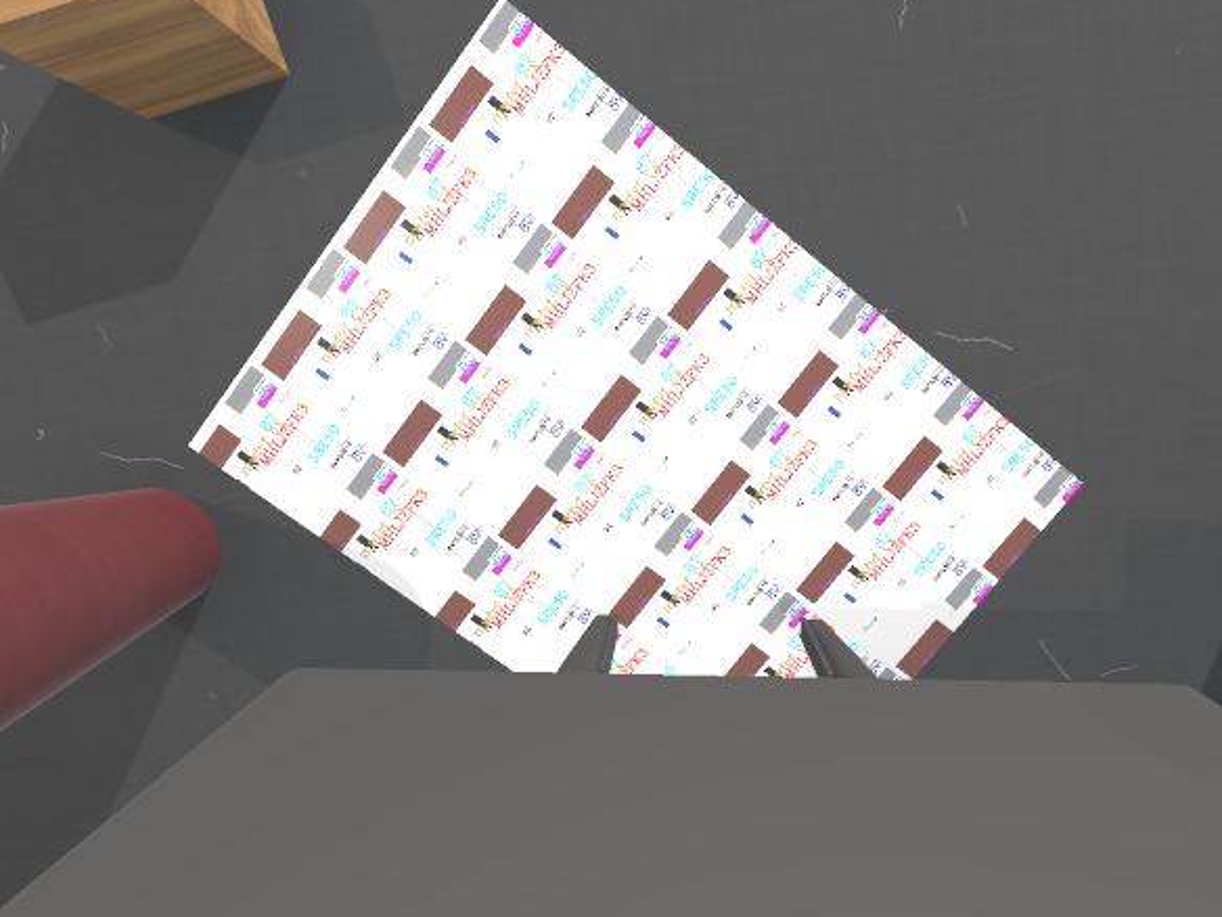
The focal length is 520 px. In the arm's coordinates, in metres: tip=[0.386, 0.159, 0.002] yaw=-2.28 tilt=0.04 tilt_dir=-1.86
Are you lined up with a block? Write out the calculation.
Block: pixel (134, 11)
Spot straight below the gripper: (690, 533)
Error right in the picture ≈ -0.166 m
Error up in the picture ≈ 0.169 m
Picture right, in the arm's axes = (cos(yaw), sin(yaw)) = (cos(-2.28), sin(-2.28)) = (-0.651, -0.759)
Picture up, in the arm's axes = (-sin(yaw), cos(yaw)) = (0.759, -0.651)
Move = error right * picture right + error up * picture up = -0.166 * (-0.651, -0.759) + 0.169 * (0.759, -0.651) = (0.236, 0.016) m
Goal = tip + move = (0.386, 0.159) + (0.236, 0.016) = (0.622, 0.175) m
Distance to move = sqrt(0.236^2 + 0.016^2) = 0.237 m
Lined up (within 0.02 m)? 0.237 >= 0.02, so no
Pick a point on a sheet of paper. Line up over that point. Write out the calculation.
Sheet of paper: pixel (618, 403)
Spot straight below the gripper: (690, 533)
Error right in the picture ≈ -0.030 m
Error up in the picture ≈ 0.053 m
Picture right, in the arm's axes = (cos(yaw), sin(yaw)) = (cos(-2.28), sin(-2.28)) = (-0.651, -0.759)
Picture up, in the arm's axes = (-sin(yaw), cos(yaw)) = (0.759, -0.651)
Move = error right * picture right + error up * picture up = -0.030 * (-0.651, -0.759) + 0.053 * (0.759, -0.651) = (0.060, -0.012) m
Goal = tip + move = (0.386, 0.159) + (0.060, -0.012) = (0.446, 0.147) m
Distance to move = sqrt(0.060^2 + (-0.012)^2) = 0.061 m
Lined up before moving (within 0.02 m)? 0.061 >= 0.02, so no
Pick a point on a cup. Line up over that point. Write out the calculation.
Cup: pixel (91, 583)
Spot straight below the gripper: (690, 533)
Error right in the picture ≈ -0.186 m
Error up in the picture ≈ 0.001 m
Picture right, in the arm's axes = (cos(yaw), sin(yaw)) = (cos(-2.28), sin(-2.28)) = (-0.651, -0.759)
Picture up, in the arm's axes = (-sin(yaw), cos(yaw)) = (0.759, -0.651)
Move = error right * picture right + error up * picture up = -0.186 * (-0.651, -0.759) + 0.001 * (0.759, -0.651) = (0.122, 0.141) m
Goal = tip + move = (0.386, 0.159) + (0.122, 0.141) = (0.508, 0.300) m
Distance to move = sqrt(0.122^2 + 0.141^2) = 0.186 m
Lined up before moving (within 0.02 m)? 0.186 >= 0.02, so no
